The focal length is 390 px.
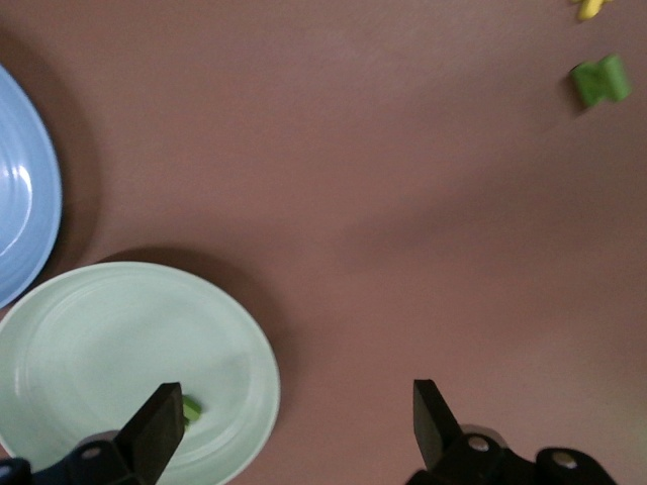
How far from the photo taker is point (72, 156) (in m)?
0.256

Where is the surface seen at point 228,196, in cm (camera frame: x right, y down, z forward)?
(-6.8, -3.3, 27.4)

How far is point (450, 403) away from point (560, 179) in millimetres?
206

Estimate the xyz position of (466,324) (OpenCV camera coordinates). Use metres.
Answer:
(0.116, 0.066, 0.321)

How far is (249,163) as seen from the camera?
27.0 centimetres

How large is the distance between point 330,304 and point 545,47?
0.242 metres

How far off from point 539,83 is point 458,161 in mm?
79

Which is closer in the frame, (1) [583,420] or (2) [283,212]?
(2) [283,212]

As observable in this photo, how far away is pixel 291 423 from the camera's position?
32.6 cm

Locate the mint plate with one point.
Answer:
(122, 334)

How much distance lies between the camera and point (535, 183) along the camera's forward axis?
11.72 inches

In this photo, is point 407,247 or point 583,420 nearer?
point 407,247

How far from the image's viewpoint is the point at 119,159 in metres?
0.260

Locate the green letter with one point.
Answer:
(190,409)

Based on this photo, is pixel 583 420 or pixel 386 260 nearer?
pixel 386 260

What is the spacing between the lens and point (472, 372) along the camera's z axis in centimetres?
33.3

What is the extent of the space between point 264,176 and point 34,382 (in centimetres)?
22.3

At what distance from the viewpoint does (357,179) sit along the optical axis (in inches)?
11.06

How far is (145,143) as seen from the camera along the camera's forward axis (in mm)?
259
